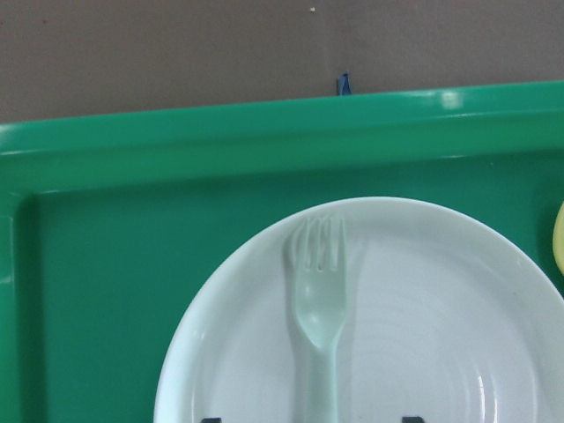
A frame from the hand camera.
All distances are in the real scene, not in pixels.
Let me check the distance from the spot at pixel column 263, row 63 to the spot at pixel column 456, row 141. Round it. Don't use digits. Ten centimetres
Looking at this photo, what's the depth of the spot at pixel column 291, row 212? Round it. Don't use digits. Twenty centimetres
Could you tell me how far apart the spot at pixel column 14, row 311 and the spot at pixel column 131, row 367 really are? Round it. Don't use digits. Six centimetres
Tell me if the spot at pixel column 263, row 63 is nearer to the camera than 50 centimetres. Yes
Is the spot at pixel column 323, row 231 in excess of 33 centimetres from the lens? No
